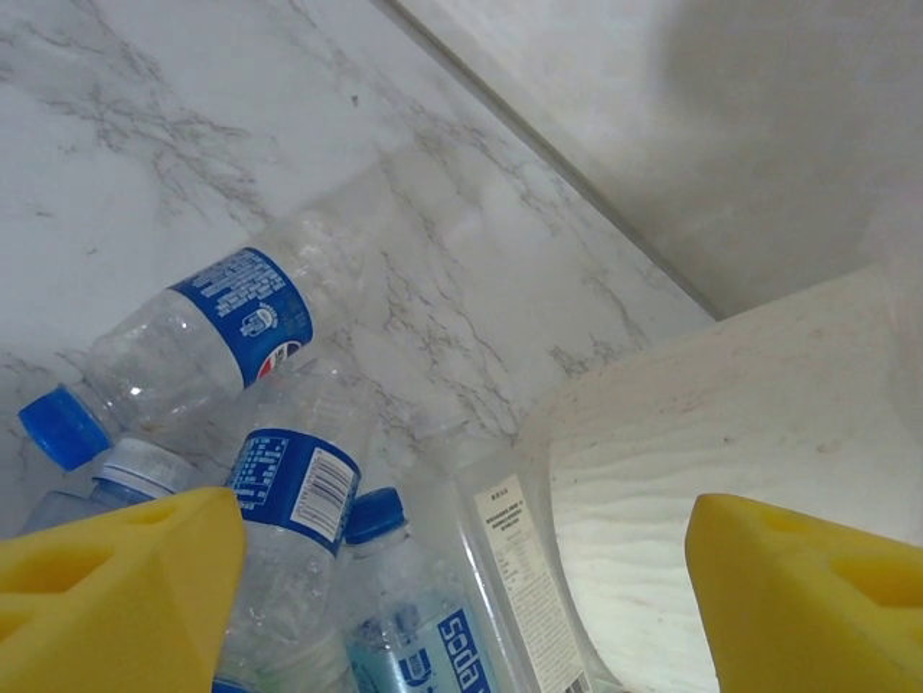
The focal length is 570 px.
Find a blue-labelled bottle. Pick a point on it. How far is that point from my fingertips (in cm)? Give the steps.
Where the fingertips would meet: at (465, 520), depth ≈ 9.5 cm
Blue-labelled bottle: at (408, 627), depth ≈ 25.9 cm
Forward = object depth - fingertip depth = 25.9 - 9.5 = 16.4 cm
Right of the fingertips ≈ -2.4 cm
Down from the fingertips ≈ 10.1 cm
Distance = √(forward² + right² + down²) = √(16.4² + (-2.4)² + 10.1²) = 19.4 cm
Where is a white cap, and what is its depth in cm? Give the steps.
Location: (139, 465)
Edge pixels: (139, 492), (155, 445)
Size in the image = √((155 - 139)² + (492 - 445)²) = 50 px
Actual size ≈ 1.8 cm
Distance = focal length · actual size / size in the image = 570 · 1.8 / 50 = 20.5 cm
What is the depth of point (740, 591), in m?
0.078
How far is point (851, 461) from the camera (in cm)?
20.3
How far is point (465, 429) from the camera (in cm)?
36.9
